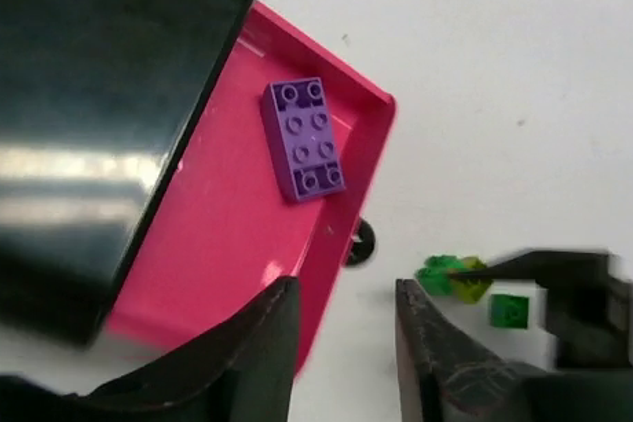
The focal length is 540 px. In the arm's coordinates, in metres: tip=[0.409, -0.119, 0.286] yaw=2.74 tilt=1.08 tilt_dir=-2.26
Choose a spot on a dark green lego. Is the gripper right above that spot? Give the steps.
Dark green lego: pixel (508, 309)
Where the gripper would land: (181, 294)
Error right in the picture ≈ 0.286 m
Error up in the picture ≈ -0.012 m
Picture right, in the arm's axes = (cos(yaw), sin(yaw)) = (cos(2.74), sin(2.74)) = (-0.920, 0.391)
Picture up, in the arm's axes = (-sin(yaw), cos(yaw)) = (-0.391, -0.920)
Move = error right × picture right + error up × picture up = 0.286 × (-0.920, 0.391) + (-0.012) × (-0.391, -0.920) = (-0.258, 0.123) m
Goal = tip + move = (0.409, -0.119) + (-0.258, 0.123) = (0.151, 0.004) m
Distance to move = √((-0.258)² + 0.123²) = 0.286 m
Lined up (within 0.02 m)? 0.286 ≥ 0.02, so no
